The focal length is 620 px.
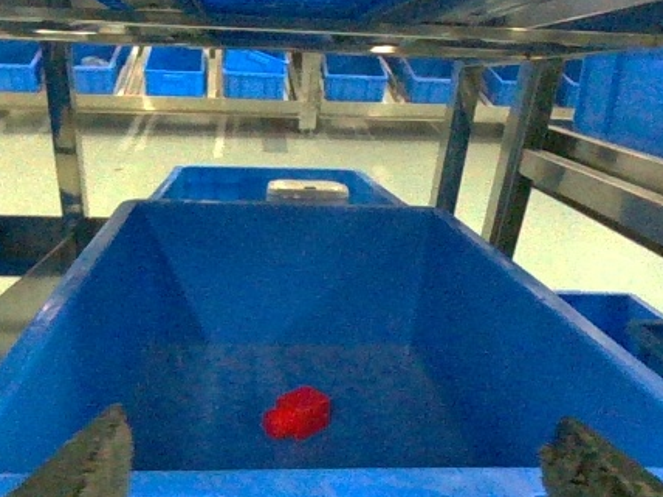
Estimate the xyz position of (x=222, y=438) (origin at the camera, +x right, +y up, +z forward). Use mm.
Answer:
(-99, -173, 545)

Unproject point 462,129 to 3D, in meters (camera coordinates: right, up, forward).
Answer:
(0.220, 0.202, 1.087)

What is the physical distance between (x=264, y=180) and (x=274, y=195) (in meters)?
0.138

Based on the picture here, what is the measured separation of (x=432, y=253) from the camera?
701 millimetres

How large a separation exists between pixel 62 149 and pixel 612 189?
2.728ft

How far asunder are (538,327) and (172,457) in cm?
31.4

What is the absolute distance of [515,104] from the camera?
1.073 m

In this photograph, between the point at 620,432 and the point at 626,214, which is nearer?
the point at 620,432

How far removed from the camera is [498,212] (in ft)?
3.688

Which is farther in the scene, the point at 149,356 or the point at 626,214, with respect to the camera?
the point at 626,214

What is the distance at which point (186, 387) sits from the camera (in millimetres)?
620

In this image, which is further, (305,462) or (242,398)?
(242,398)

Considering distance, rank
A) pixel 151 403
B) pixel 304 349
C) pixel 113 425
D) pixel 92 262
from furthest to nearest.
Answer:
pixel 304 349 > pixel 151 403 > pixel 92 262 > pixel 113 425

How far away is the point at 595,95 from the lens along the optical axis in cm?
114.8

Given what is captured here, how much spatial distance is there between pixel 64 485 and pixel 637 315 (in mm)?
1489

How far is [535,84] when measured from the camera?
40.52 inches

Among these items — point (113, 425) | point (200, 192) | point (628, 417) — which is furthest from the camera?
point (200, 192)

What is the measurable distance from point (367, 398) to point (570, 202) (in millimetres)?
519

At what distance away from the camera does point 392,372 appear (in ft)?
2.271

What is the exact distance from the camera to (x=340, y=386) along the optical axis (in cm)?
65.3

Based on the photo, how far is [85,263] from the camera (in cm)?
46.2

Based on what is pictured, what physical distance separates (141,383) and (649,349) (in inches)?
26.50

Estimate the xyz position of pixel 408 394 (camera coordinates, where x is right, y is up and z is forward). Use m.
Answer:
(0.080, -0.154, 0.650)
